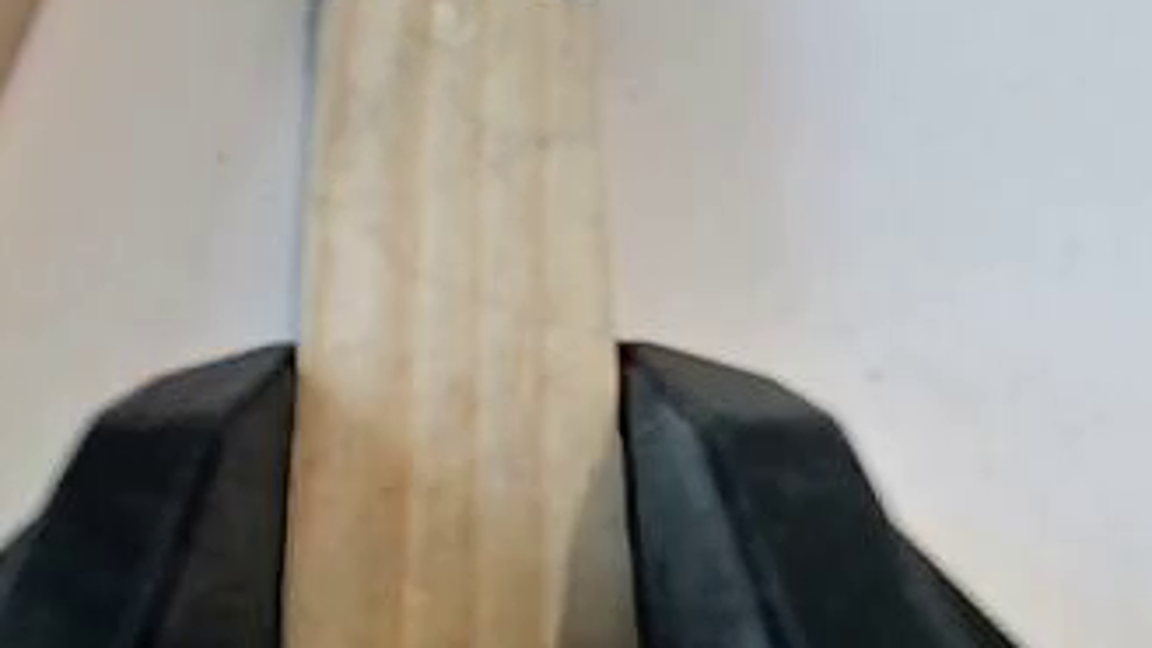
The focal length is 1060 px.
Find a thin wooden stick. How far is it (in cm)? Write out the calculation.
Position in the image: (446, 253)
Edges: (292, 474), (621, 474)
Apparent span = 621 − 292 = 329 px
Real span ≈ 2.7 cm
Distance from the camera = focal length × real span ÷ apparent span = 1060 × 2.7 ÷ 329 = 8.7 cm
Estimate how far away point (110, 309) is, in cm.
10.5
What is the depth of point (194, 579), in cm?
6.5
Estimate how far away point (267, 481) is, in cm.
8.2
